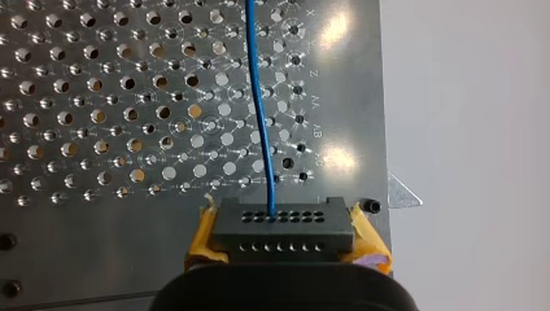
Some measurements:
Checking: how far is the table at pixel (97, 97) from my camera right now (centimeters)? about 24.9 centimeters
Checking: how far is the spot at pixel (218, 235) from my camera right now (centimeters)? about 11.9 centimeters
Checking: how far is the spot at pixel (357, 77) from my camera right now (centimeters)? about 27.2 centimeters
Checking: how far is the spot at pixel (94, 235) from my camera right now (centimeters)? about 25.4 centimeters
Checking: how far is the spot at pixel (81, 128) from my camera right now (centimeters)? about 25.0 centimeters
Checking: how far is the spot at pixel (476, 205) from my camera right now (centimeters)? about 30.4 centimeters
